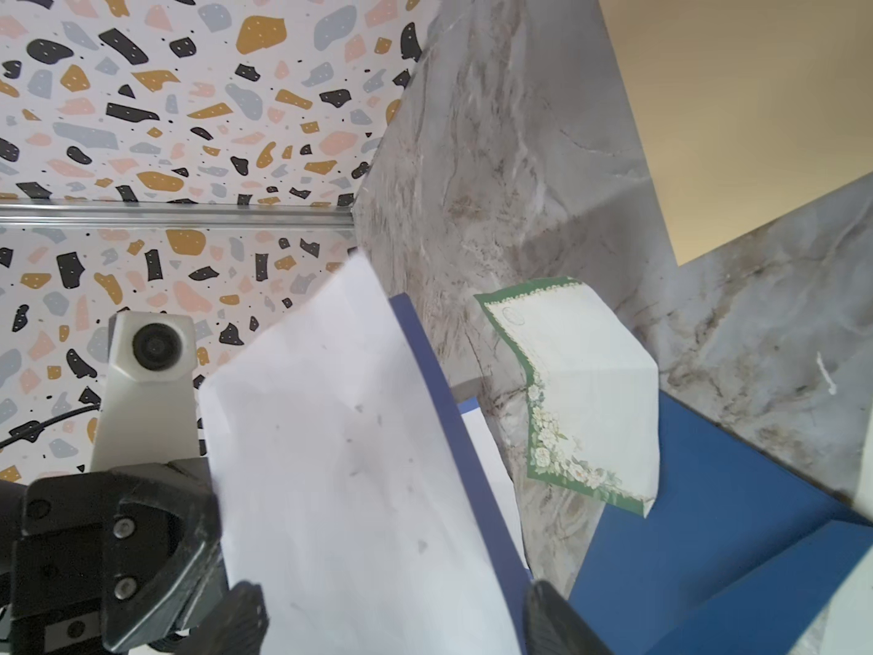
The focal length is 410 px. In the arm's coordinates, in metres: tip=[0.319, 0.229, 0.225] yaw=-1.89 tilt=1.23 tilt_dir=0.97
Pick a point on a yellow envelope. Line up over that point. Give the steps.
Yellow envelope: pixel (782, 96)
Spot straight below the gripper: (472, 581)
Offset right in the picture ~ -0.054 m (measured parallel to the ground, though from here the point appears right of the landing spot)
Offset up in the picture ~ 0.143 m
Picture right, in the arm's axes = (cos(yaw), sin(yaw)) = (cos(-1.89), sin(-1.89)) = (-0.314, -0.949)
Picture up, in the arm's axes = (-sin(yaw), cos(yaw)) = (0.949, -0.314)
Move = offset right * picture right + offset up * picture up = -0.054 * (-0.314, -0.949) + 0.143 * (0.949, -0.314) = (0.153, 0.006) m
Goal = tip + move = (0.319, 0.229) + (0.153, 0.006) = (0.472, 0.235) m
Distance to move = sqrt(0.153**2 + 0.006**2) = 0.153 m
Lined up to begin with (within 0.02 m)? 0.153 >= 0.02, so no
